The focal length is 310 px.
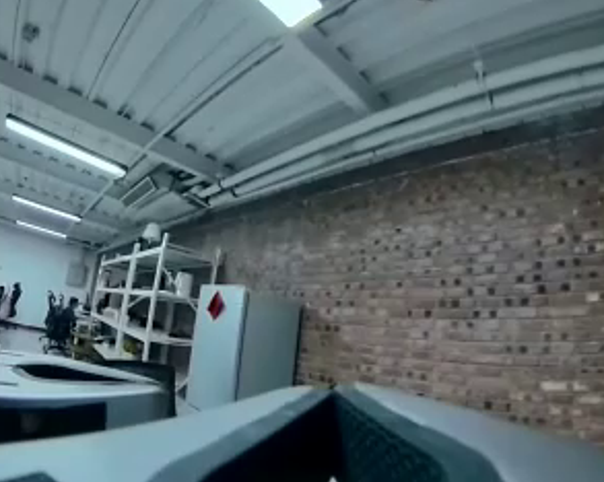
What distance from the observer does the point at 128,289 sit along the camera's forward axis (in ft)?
10.323

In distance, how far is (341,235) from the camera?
2.158m

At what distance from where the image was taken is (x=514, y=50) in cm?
132.5

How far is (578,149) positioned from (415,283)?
1.149 meters

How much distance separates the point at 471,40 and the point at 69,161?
167.79 inches

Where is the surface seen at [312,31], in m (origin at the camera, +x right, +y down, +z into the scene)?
(0.034, -1.107, 1.458)

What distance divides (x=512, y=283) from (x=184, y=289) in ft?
8.621

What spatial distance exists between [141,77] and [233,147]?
3.359 feet

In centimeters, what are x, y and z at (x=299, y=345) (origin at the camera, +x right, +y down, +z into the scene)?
(-2.2, 73.8, 216.1)

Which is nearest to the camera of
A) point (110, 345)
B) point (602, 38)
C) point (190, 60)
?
point (602, 38)

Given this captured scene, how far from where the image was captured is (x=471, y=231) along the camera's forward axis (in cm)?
152.7

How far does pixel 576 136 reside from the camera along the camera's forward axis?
121.1 cm

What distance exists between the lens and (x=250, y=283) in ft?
8.937

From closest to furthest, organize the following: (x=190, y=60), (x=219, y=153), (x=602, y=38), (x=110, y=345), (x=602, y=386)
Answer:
(x=602, y=386) → (x=602, y=38) → (x=190, y=60) → (x=219, y=153) → (x=110, y=345)

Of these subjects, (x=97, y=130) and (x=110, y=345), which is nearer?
(x=97, y=130)

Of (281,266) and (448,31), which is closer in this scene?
(448,31)

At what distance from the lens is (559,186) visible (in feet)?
4.061

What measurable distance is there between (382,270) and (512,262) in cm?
75.5

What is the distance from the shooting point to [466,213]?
156.6 cm

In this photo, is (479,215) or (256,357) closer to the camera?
(479,215)

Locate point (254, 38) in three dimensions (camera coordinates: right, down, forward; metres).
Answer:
(-0.293, -1.154, 1.589)

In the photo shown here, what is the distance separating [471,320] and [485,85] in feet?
3.844

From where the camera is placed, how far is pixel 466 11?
3.913 ft
